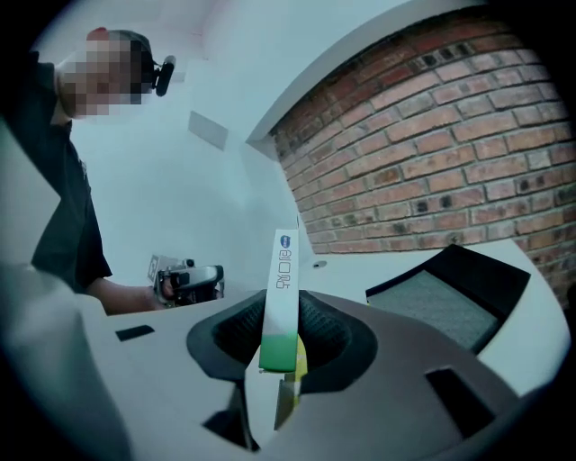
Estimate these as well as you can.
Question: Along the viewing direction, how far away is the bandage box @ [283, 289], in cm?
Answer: about 9.4cm

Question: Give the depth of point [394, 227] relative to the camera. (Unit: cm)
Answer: about 39.3cm

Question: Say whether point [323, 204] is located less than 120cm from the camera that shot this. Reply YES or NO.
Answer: YES

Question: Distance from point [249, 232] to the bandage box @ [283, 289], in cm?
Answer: about 53.3cm

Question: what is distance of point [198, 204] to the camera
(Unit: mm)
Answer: about 563mm

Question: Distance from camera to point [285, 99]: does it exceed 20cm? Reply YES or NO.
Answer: YES

